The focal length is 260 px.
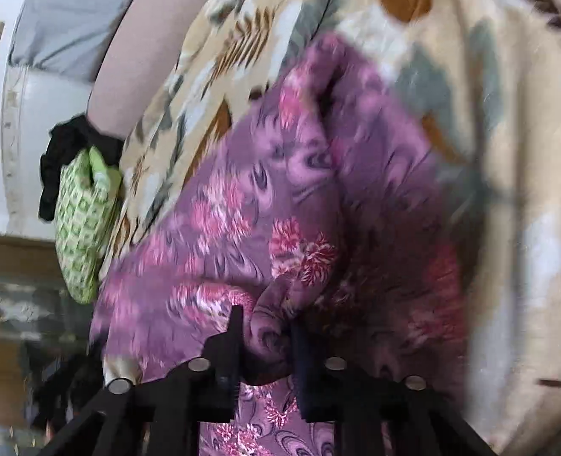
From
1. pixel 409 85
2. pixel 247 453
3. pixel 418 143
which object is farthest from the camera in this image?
pixel 247 453

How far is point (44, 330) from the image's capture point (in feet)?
2.679

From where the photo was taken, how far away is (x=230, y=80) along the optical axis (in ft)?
0.963

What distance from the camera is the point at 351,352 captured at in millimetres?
121

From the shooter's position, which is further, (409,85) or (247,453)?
(247,453)

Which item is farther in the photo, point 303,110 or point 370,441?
point 303,110

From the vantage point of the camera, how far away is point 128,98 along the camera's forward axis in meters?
0.484

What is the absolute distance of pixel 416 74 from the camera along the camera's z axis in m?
0.122

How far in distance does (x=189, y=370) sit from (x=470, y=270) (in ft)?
0.380

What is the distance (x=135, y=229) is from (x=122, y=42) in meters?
0.446

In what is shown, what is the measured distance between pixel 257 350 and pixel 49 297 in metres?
1.456

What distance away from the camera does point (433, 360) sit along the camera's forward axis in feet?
0.290

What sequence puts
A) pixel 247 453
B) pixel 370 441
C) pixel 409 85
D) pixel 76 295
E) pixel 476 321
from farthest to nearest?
pixel 76 295 > pixel 247 453 > pixel 409 85 > pixel 476 321 > pixel 370 441

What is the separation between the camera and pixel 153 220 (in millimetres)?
405

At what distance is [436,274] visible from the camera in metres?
0.106

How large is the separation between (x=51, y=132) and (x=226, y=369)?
33.73 inches

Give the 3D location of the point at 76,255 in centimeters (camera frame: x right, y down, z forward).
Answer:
(-60.2, 7.0, 60.3)

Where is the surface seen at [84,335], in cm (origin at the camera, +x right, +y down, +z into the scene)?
(-99.9, 54.0, 98.5)

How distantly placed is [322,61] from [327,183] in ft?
0.271

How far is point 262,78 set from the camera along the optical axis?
231 millimetres

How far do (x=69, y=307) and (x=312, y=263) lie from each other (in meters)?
1.453

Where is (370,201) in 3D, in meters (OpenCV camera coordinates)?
(0.045, -0.013, 0.124)

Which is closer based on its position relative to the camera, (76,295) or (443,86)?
(443,86)
